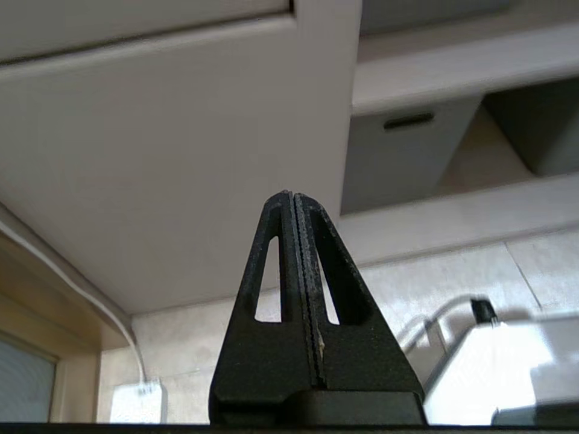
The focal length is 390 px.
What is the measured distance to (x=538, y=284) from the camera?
753 millimetres

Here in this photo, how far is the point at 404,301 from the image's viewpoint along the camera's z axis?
0.740 metres

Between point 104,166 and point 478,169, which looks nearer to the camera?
point 104,166

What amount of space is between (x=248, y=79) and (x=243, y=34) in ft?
0.147

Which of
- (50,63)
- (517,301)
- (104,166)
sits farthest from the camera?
(517,301)

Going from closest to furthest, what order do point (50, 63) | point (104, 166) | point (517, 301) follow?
point (50, 63) < point (104, 166) < point (517, 301)

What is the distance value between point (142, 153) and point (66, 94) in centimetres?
9.8

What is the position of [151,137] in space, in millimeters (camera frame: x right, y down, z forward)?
(-145, -83, 397)

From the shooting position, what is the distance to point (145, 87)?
0.343 meters

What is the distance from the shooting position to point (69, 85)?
0.325 metres

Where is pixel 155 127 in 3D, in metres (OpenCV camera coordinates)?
(-0.136, -0.091, 0.385)

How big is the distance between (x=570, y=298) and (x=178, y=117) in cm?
75.5

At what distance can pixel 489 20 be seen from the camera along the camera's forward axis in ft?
1.546

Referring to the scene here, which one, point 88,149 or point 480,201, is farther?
point 480,201

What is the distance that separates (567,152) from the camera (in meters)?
0.787

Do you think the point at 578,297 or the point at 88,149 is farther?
the point at 578,297

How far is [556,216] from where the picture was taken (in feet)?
2.589

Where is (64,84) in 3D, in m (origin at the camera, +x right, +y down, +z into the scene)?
(-0.196, -0.116, 0.324)

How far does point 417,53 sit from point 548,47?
139 mm

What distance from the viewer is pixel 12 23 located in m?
0.280

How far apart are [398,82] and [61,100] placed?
0.339m

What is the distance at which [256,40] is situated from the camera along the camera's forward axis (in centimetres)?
32.6

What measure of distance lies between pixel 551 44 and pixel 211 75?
37.6 centimetres
